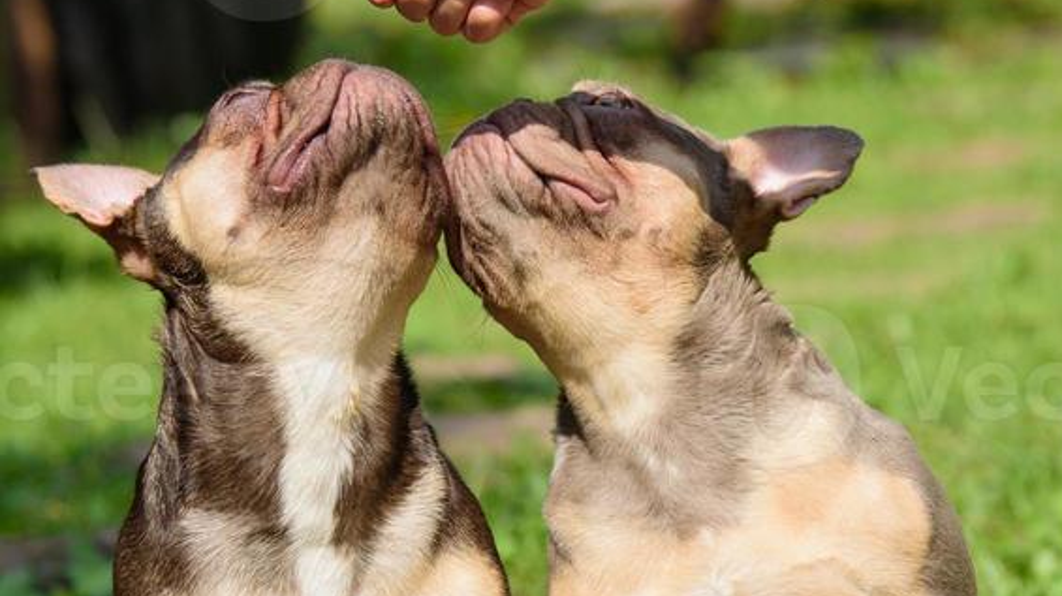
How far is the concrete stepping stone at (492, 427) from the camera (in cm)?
627.7
